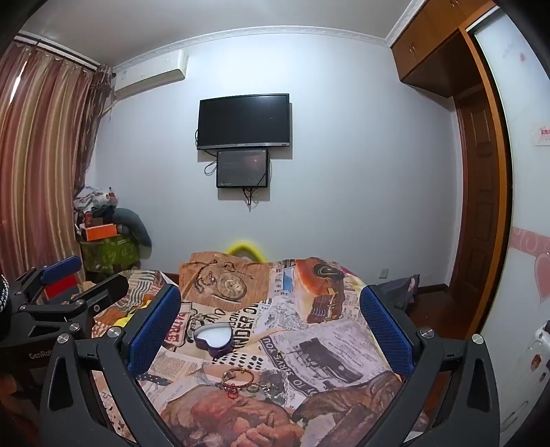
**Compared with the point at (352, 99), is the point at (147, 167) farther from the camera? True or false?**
true

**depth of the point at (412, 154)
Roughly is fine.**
1.4 m.

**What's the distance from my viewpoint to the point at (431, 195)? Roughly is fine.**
1.5 m from the camera.

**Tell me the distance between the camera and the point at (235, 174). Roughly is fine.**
The point at (235, 174) sits about 1.5 m away.

